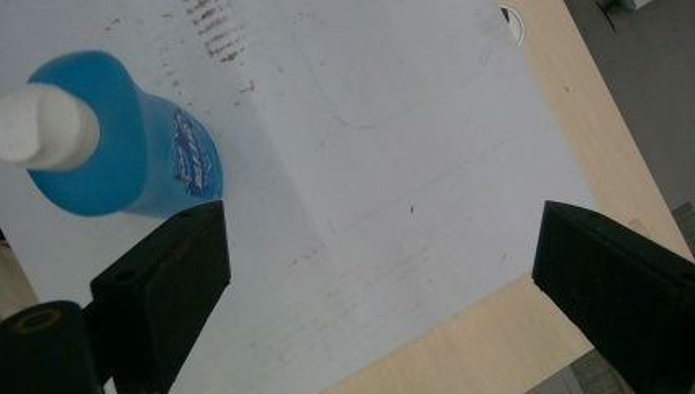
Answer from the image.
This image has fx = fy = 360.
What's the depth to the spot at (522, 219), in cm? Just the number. 35.2
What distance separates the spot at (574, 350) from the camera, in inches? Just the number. 13.9
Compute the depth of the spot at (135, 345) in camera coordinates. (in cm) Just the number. 6.2
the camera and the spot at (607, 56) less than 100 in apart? yes
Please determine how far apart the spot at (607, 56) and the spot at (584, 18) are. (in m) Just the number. 0.139
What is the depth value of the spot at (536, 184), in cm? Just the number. 35.6
